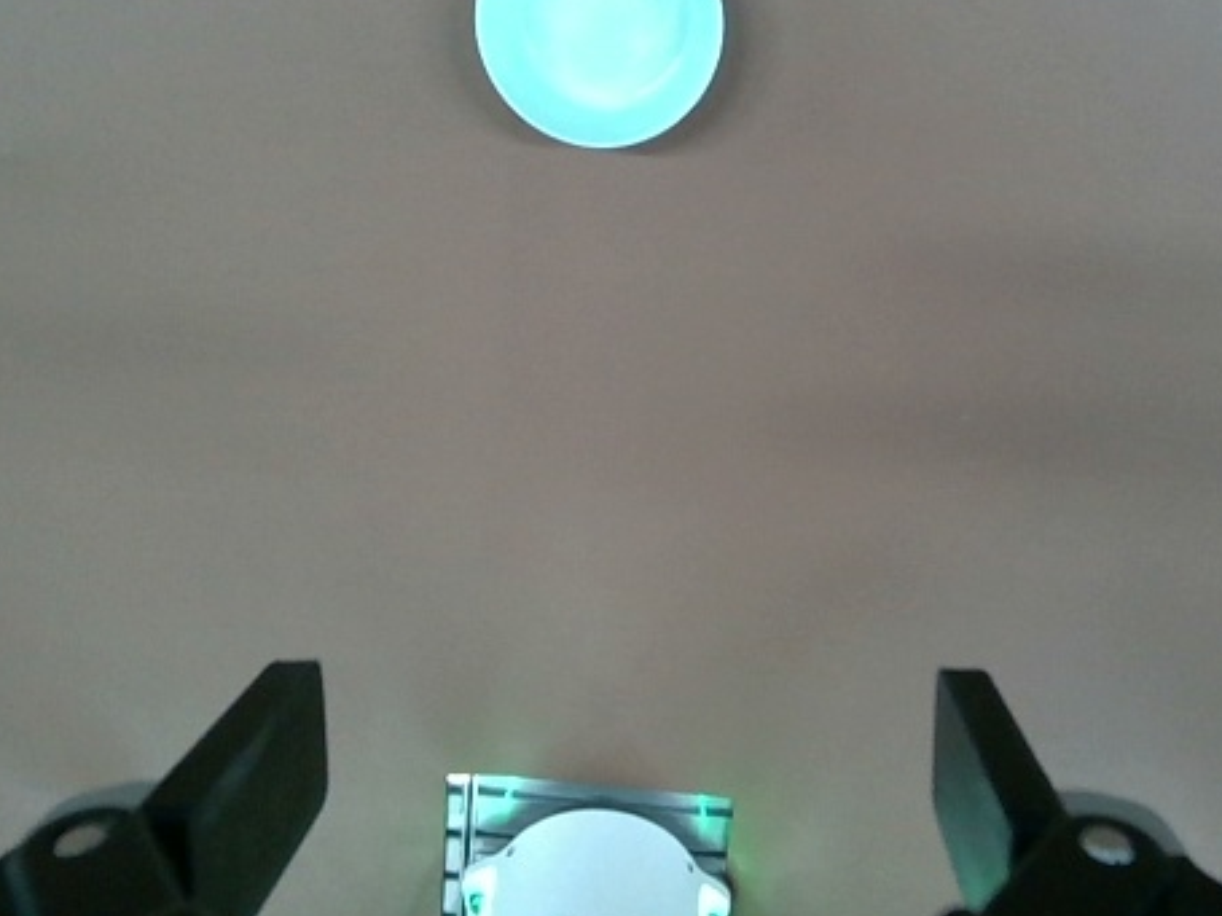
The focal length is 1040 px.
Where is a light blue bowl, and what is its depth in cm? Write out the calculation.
Position in the image: (597, 6)
Opposite edges: (476, 20), (721, 20)
Span in the image = 721 - 476 = 245 px
Real span: about 12.1 cm
Distance = focal length * real span / span in the image = 1040 * 12.1 / 245 = 51.4 cm
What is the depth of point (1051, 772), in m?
0.699
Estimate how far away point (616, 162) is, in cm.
56.5
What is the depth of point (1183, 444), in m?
0.621
